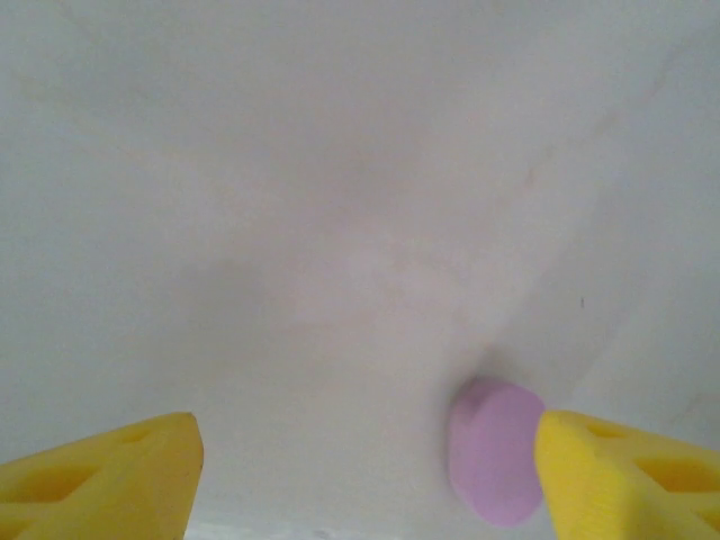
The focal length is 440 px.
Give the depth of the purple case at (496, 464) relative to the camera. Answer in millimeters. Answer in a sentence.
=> Looking through the camera, the purple case at (496, 464) is about 195 millimeters away.
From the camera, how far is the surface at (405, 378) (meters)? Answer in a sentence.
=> The camera is separated from the surface at (405, 378) by 0.198 meters.
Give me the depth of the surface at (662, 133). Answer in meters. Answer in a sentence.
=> The z-distance from the camera to the surface at (662, 133) is 0.247 meters.
